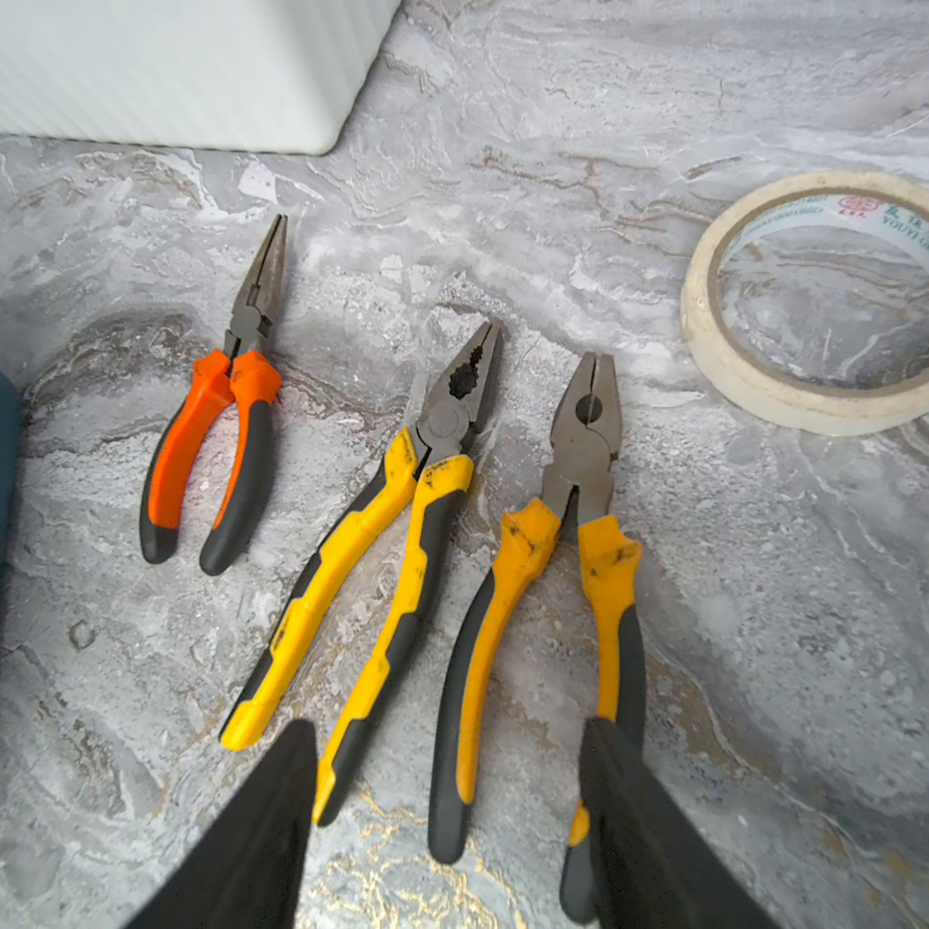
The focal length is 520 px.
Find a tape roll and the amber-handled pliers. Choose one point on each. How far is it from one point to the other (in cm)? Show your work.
Tape roll: at (875, 204), depth ≈ 20.2 cm
Amber-handled pliers: at (236, 372), depth ≈ 22.8 cm
Offset in the image plane ≈ 26.5 cm
Depth offset = 22.8 - 20.2 = 2.6 cm
Total distance = √(offset in the image plane² + depth offset²) = √(26.5² + 2.6²) = 26.6 cm
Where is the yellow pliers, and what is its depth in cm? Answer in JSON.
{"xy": [426, 469], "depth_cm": 19.8}
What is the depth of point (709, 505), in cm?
18.6
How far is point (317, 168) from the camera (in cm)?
29.4
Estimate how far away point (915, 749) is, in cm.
15.1
